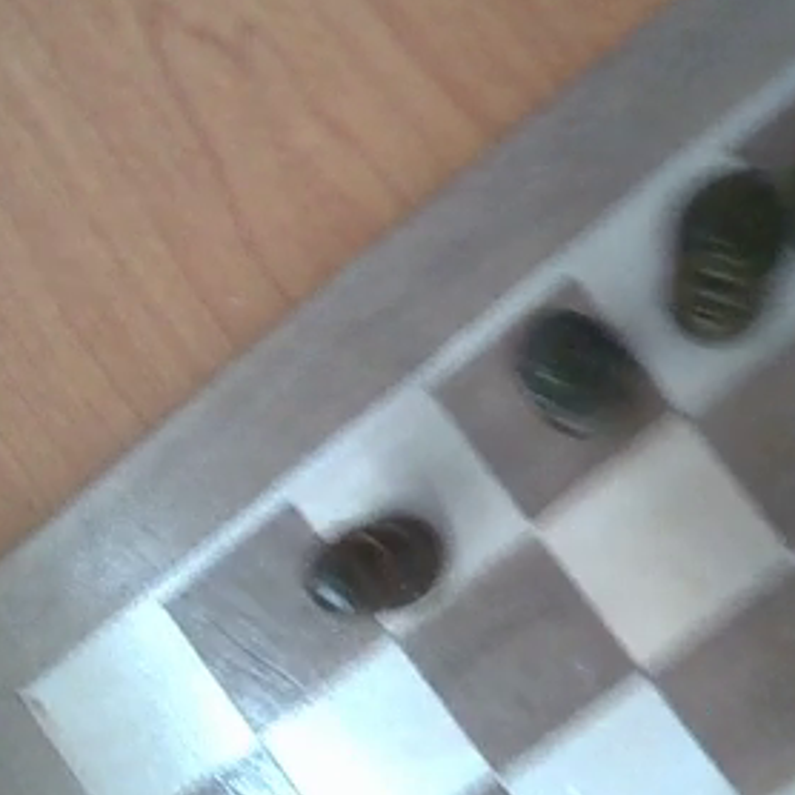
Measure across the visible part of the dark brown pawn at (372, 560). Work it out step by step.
Real size ~ 1.2 cm
Edges: (359, 526), (391, 606)
Apparent size = sqrt((391 - 359)**2 + (606 - 526)**2) = 86 px
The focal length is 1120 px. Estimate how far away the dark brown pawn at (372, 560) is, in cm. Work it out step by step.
Depth = focal length * real size / apparent size = 1120 * 1.2 / 86 = 15.6 cm
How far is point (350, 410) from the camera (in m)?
0.191
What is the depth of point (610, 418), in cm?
18.2
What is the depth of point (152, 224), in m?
0.222
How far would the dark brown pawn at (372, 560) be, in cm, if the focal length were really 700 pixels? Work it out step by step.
Depth = focal length * real size / apparent size = 700 * 1.2 / 86 = 9.8 cm
